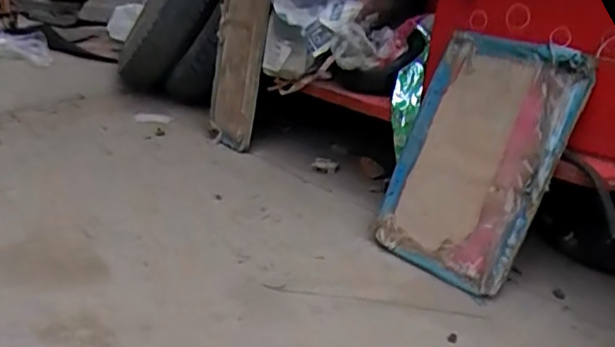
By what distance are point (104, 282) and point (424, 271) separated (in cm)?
58.1

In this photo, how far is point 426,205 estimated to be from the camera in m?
1.159

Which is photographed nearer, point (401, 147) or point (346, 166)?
point (401, 147)

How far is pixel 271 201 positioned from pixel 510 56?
1.963 ft

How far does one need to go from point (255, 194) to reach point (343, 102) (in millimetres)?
299

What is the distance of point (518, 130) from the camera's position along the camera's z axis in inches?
41.42

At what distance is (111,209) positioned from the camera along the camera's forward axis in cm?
123.4

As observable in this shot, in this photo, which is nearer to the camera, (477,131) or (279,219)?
(477,131)

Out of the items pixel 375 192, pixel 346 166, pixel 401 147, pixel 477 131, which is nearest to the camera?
pixel 477 131

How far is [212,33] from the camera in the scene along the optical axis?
5.860 ft

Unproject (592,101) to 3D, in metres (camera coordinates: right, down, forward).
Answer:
(0.468, -0.118, 0.987)

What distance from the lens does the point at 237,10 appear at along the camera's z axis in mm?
1537

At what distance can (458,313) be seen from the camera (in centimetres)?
100.5

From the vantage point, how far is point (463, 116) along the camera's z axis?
1.114 metres

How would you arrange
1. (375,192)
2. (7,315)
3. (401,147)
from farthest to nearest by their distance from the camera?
(375,192), (401,147), (7,315)

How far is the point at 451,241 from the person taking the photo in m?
1.114

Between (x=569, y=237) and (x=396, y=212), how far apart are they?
13.50 inches

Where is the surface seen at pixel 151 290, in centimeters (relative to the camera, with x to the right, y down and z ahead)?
(-26.3, 19.7, 100.8)

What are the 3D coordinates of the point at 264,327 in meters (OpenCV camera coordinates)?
(-0.069, 0.244, 0.955)

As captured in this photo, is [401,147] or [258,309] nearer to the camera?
[258,309]

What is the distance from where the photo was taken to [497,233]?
3.500 feet

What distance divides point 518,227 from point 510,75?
0.266 metres

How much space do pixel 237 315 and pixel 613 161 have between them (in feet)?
2.172
